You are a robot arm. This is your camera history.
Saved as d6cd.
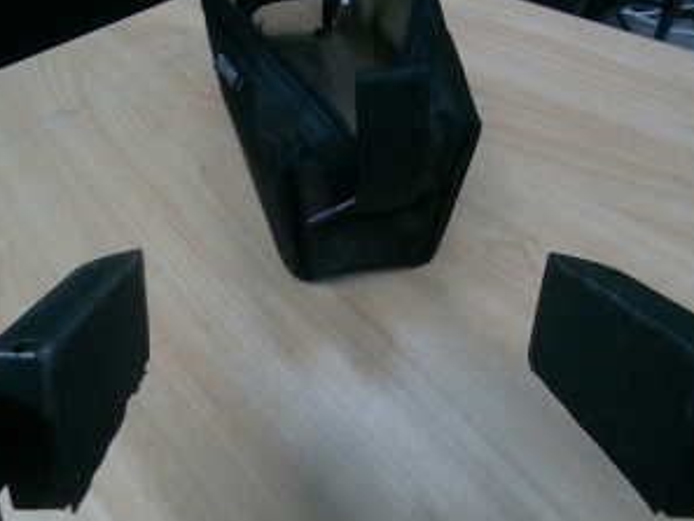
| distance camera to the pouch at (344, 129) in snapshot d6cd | 148 millimetres |
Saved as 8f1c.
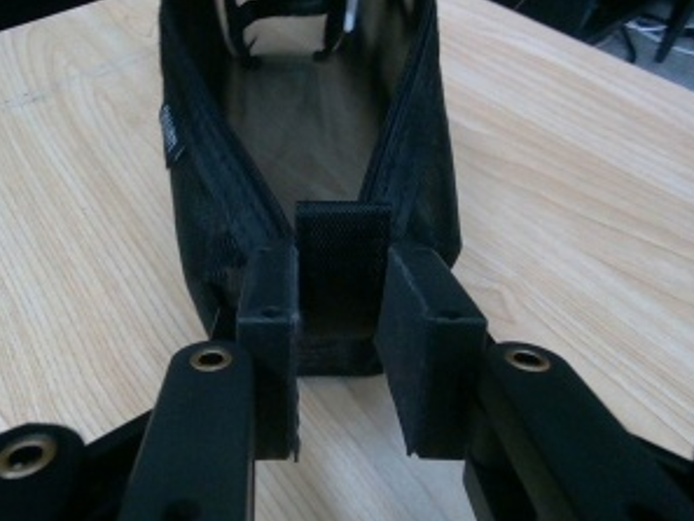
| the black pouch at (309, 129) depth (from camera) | 233 millimetres |
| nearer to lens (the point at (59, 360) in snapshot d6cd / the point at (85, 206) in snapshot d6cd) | The point at (59, 360) in snapshot d6cd |
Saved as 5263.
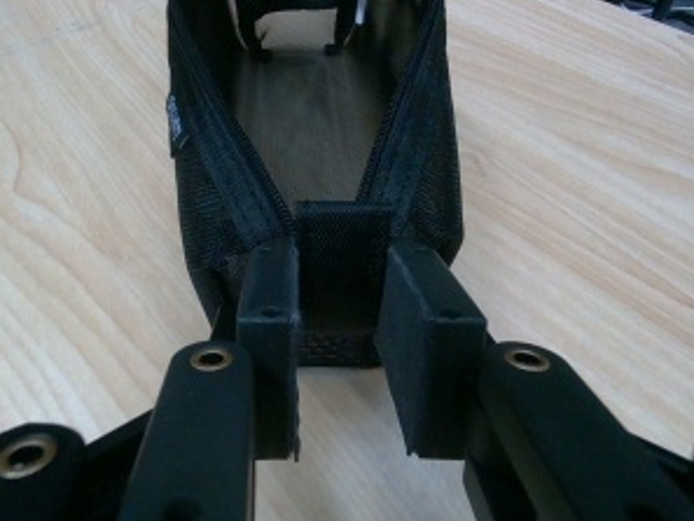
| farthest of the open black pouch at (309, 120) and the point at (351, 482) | The open black pouch at (309, 120) |
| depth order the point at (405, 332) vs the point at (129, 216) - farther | The point at (129, 216) |
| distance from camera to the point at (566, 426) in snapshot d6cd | 157 millimetres |
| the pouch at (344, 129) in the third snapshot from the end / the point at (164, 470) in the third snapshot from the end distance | 113 millimetres |
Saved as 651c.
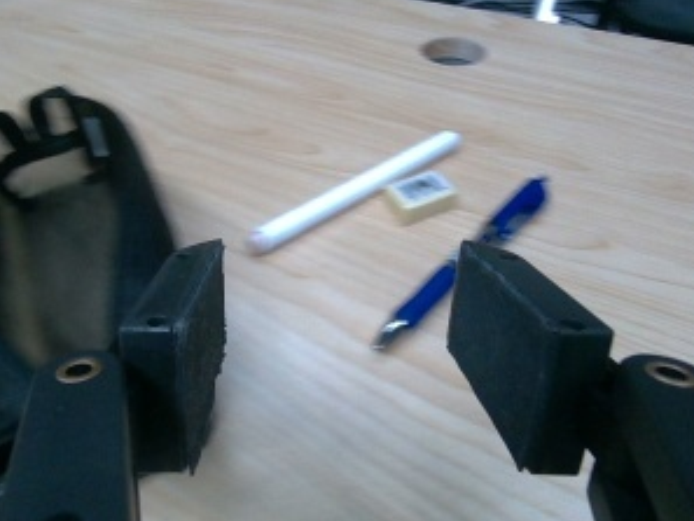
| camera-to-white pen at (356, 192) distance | 280 millimetres |
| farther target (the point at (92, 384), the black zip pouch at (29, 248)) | The black zip pouch at (29, 248) |
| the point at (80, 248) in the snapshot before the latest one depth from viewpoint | 186 millimetres |
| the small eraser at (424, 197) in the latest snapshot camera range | 274 millimetres |
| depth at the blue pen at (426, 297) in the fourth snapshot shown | 232 millimetres |
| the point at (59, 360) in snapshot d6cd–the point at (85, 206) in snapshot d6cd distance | 178 millimetres |
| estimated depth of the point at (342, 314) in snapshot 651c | 235 millimetres |
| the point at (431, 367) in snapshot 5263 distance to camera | 78 millimetres |
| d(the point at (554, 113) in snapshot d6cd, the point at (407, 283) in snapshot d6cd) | 134 millimetres |
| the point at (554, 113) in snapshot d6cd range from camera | 262 millimetres |
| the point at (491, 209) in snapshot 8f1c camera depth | 220 millimetres |
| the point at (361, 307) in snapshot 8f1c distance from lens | 105 millimetres |
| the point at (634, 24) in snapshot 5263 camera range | 326 millimetres |
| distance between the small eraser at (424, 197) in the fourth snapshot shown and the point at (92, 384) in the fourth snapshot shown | 229 millimetres |
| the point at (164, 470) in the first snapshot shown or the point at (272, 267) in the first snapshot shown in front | The point at (164, 470) in the first snapshot shown |
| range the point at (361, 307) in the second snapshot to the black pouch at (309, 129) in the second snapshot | 147 millimetres |
